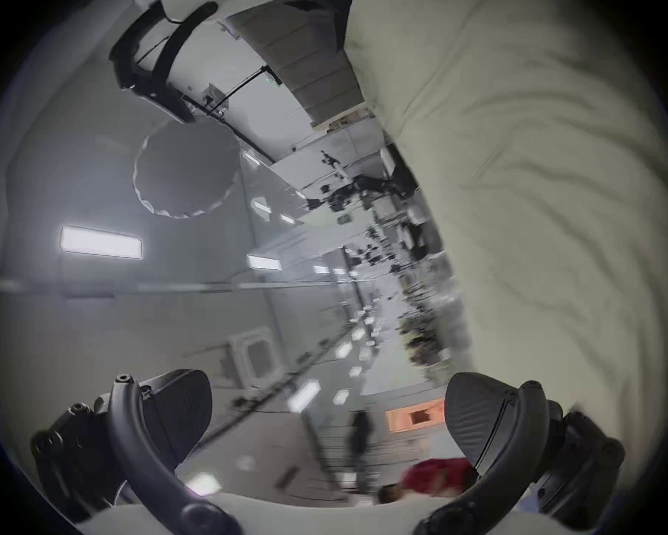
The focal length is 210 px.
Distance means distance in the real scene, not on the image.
How far is pixel (481, 307) from pixel (509, 235)? Use a full sentence. distance from pixel (481, 307) to pixel (509, 235) is roughly 0.518 m
How far is pixel (453, 140) from pixel (433, 226)? Use a full sentence. distance from pixel (453, 140) to pixel (433, 226) is roughly 2.868 m
How far is pixel (470, 279) from pixel (473, 297)? Use a full sentence. distance from pixel (470, 279) to pixel (473, 297) is roughly 0.108 m
I'd like to know how much farther pixel (433, 226) is than pixel (509, 235) from where the camera is. Use a full sentence. How much farther pixel (433, 226) is than pixel (509, 235) from the camera: 2.583 m.
In this photo, does pixel (453, 140) lie less than 0.58 m from the point the shot was taken from? (Y/N) Y
please estimate depth for pixel (473, 297)
Use a full sentence. Measured from the camera, pixel (473, 297) is 0.793 m away.
